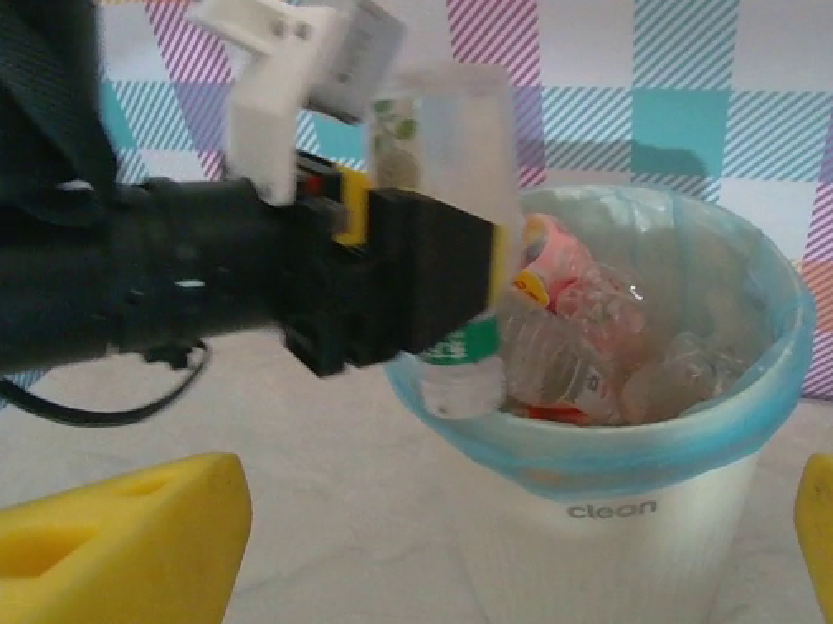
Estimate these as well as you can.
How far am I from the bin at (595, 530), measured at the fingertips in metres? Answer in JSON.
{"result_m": 0.310}
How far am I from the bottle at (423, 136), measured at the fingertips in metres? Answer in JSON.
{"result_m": 0.168}
